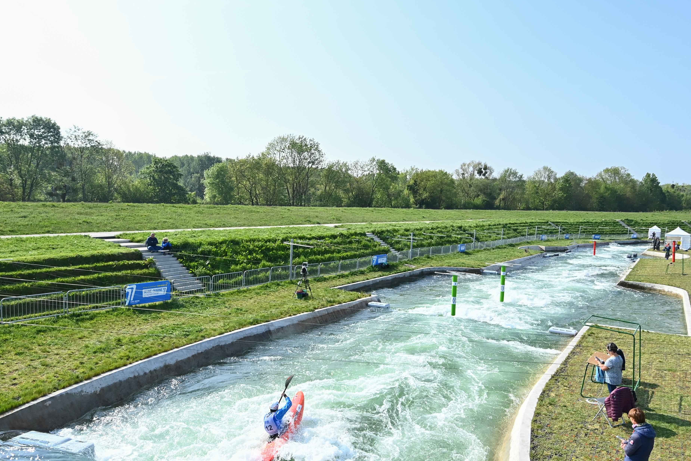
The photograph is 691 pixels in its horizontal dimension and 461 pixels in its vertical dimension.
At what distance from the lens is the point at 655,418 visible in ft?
39.8

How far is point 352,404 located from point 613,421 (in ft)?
21.9

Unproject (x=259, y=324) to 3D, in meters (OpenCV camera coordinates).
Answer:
(-3.36, 3.72, 22.06)

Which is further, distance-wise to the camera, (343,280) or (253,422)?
(343,280)

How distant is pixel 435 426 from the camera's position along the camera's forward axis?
1381cm

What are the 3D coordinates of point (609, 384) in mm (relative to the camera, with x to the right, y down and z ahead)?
(6491, 3782, 13428)

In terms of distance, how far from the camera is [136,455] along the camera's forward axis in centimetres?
1250

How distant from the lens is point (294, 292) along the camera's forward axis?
94.4 feet

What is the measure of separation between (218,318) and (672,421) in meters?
16.4

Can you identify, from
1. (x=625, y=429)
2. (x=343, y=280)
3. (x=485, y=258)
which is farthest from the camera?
(x=485, y=258)

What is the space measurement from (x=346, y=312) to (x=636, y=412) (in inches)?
751

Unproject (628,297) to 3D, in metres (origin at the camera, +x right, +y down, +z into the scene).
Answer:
(17.54, 4.21, 34.14)

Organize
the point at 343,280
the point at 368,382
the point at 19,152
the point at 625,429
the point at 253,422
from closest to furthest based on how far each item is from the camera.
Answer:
the point at 625,429 → the point at 253,422 → the point at 368,382 → the point at 343,280 → the point at 19,152

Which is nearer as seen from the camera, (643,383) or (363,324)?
(643,383)

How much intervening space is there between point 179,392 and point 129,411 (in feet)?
5.58

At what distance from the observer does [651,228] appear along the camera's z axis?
224ft

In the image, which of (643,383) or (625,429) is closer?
(625,429)

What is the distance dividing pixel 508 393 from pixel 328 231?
108ft

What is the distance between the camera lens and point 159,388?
16743mm

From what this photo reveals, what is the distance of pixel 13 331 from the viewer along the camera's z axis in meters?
18.9

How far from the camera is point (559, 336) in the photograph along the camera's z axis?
22764 mm

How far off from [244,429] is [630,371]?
11.0 meters

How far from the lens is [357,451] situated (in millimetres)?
12534
